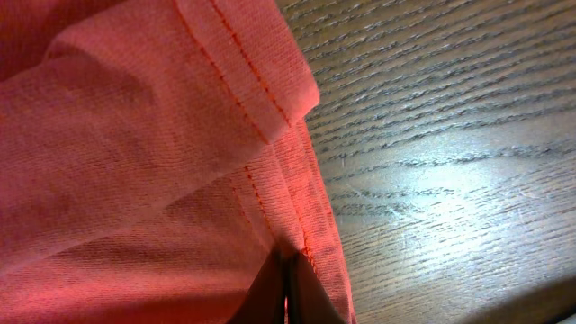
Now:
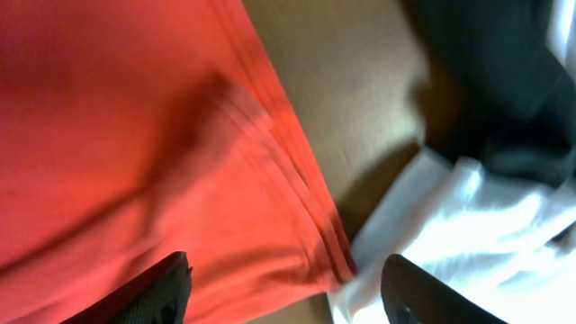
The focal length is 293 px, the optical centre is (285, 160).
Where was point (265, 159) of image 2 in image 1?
[333, 259]
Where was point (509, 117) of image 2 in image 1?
out of view
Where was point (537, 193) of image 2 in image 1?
out of view
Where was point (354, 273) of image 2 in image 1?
out of view
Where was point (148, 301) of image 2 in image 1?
on the gripper
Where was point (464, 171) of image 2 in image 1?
out of view
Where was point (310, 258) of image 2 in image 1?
out of view
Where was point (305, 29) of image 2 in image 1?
[496, 23]
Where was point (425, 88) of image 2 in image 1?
out of view
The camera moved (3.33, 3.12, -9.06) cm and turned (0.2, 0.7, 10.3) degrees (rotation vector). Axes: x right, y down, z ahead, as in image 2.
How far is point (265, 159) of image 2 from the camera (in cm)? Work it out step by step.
Same point in image 1: (333, 259)
Lens distortion: small
Without the rotation = (333, 259) rotated by (-0.2, -0.7, -10.3) degrees = (346, 250)
Parallax in y = 250 - 159 = 91 px
Pixels from centre = 250 - 160 = 90 px
Depth = (focal length · move down - pixels from centre · move ahead) / parallax = (293 · 3.12 - 90 · (-9.06)) / 91 = (914.16 - (-815.4)) / 91 = 1729.56 / 91 = 19.0 cm
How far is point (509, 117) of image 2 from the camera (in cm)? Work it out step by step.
Same point in image 1: out of view, so can't triangulate
Estimated depth ≈ 16.2 cm
